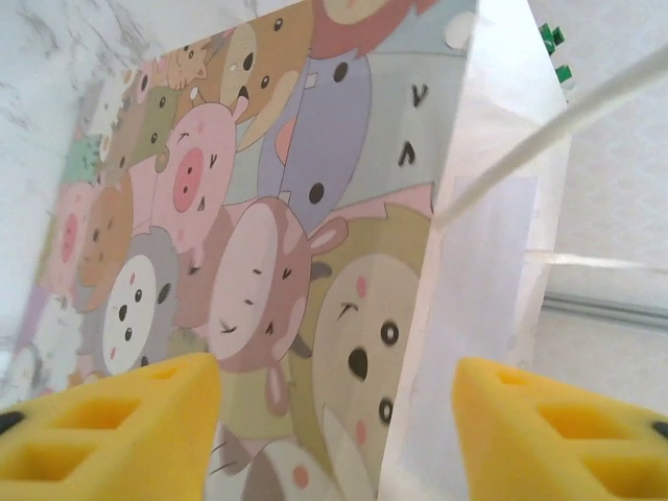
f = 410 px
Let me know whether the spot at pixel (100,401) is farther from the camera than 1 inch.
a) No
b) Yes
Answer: b)
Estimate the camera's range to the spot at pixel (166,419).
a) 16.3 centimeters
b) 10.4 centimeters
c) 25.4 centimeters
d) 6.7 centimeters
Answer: d)
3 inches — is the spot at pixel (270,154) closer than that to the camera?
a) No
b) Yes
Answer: a)
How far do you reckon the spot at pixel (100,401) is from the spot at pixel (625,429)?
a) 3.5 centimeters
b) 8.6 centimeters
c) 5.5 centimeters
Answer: b)
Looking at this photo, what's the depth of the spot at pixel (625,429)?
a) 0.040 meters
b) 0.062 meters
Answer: b)
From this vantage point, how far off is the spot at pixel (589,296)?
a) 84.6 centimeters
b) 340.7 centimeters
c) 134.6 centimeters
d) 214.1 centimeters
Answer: a)
